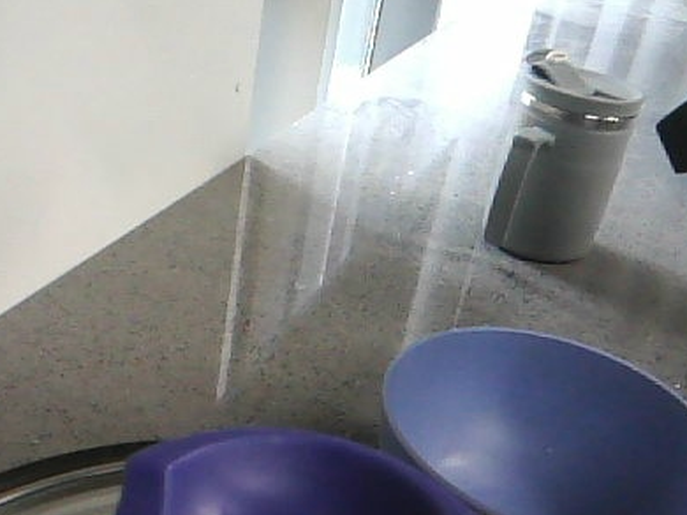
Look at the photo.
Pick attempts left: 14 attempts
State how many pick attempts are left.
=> 14 attempts
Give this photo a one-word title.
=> Countertop
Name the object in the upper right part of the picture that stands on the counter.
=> It is a grey travel mug with a handle and a lid.
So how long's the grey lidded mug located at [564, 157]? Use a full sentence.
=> Based on the photo, the length of the grey lidded mug located at [564, 157] is estimated at 14.3 centimeters.
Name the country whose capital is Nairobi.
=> Nairobi is the capital of Kenya.
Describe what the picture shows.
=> A speckled counter beside a white wall holds a grey lidded mug, with a blue bowl and a purple object in the foreground and bright light reflecting off the surface.
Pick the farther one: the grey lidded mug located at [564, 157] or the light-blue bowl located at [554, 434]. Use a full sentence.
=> Of the grey lidded mug located at [564, 157] and the light-blue bowl located at [554, 434], the one with the larger depth is the grey lidded mug.
